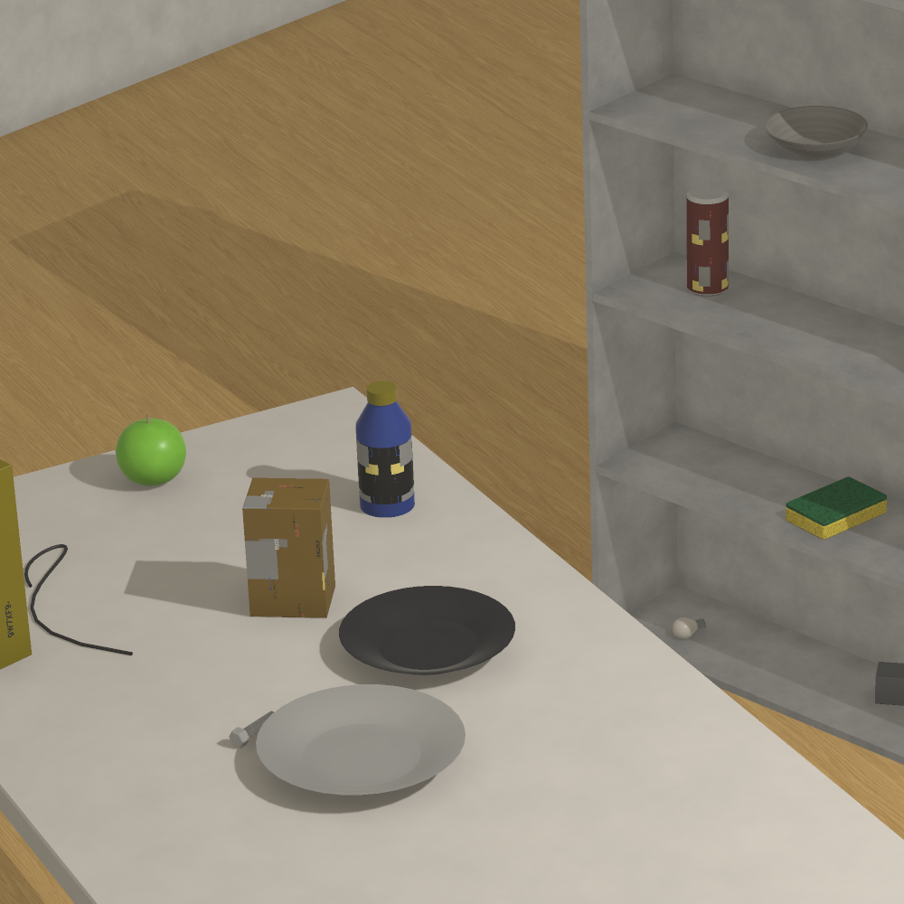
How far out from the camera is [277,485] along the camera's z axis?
133.51 inches

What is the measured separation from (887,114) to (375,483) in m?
1.052

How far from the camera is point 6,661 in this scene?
10.954 feet

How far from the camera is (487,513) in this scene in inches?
140.91

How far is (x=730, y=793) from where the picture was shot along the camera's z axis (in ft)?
10.174

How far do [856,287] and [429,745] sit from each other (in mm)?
1446

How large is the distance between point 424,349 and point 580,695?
92.98 inches

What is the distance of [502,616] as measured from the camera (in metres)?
3.356

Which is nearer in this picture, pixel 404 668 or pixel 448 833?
pixel 448 833

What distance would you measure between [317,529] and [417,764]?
0.995 ft

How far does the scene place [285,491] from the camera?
3.381 m

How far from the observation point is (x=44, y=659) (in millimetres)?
3351

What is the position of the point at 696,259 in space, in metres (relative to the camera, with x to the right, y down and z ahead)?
(0.309, -0.243, 4.485)

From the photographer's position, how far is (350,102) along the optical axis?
653.2 cm

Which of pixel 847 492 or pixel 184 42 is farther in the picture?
pixel 184 42

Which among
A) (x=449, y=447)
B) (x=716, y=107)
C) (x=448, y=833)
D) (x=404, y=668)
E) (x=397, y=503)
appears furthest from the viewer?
(x=449, y=447)

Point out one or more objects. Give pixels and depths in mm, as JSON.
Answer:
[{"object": "bolt", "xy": [247, 732], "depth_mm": 3201}, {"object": "bottle", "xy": [384, 454], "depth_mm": 3545}]

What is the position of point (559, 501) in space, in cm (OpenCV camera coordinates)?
(15.4, 7.1, 511.2)
